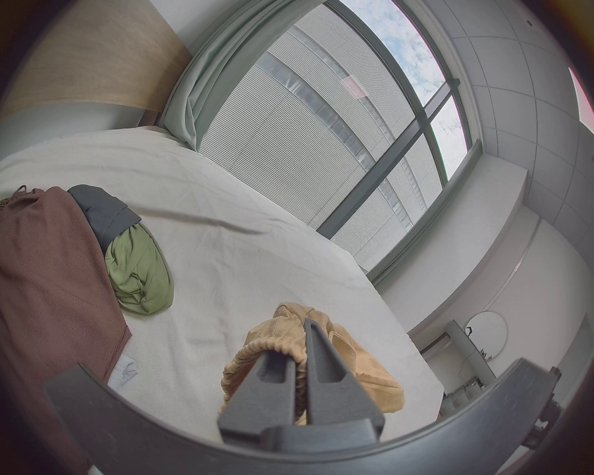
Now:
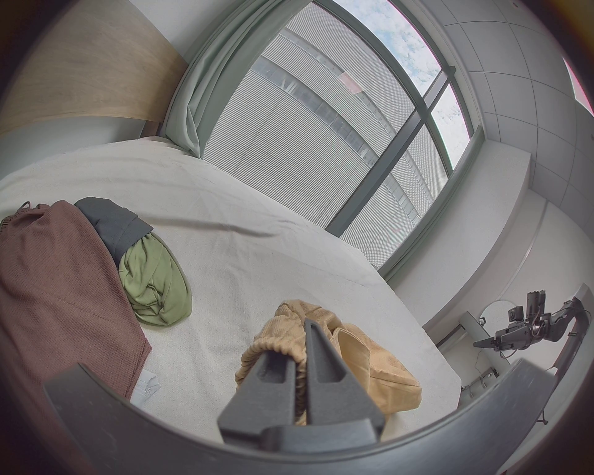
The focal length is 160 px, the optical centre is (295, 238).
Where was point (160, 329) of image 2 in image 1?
[140, 317]
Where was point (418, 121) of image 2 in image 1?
[417, 129]
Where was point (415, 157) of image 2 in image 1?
[412, 165]
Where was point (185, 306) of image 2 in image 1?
[166, 297]
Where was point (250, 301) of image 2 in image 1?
[231, 296]
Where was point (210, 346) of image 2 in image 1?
[188, 337]
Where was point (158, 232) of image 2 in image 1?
[146, 223]
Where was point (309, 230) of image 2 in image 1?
[299, 231]
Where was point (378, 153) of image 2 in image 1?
[375, 158]
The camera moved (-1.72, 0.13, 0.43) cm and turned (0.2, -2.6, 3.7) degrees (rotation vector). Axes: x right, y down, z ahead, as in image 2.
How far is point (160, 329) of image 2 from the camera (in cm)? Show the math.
In image 1: (140, 317)
Lens distortion: too large to triangulate
Estimated depth ≈ 15.3 cm
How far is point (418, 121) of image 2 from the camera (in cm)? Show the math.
In image 1: (417, 129)
Lens distortion: too large to triangulate
Estimated depth ≈ 108.6 cm
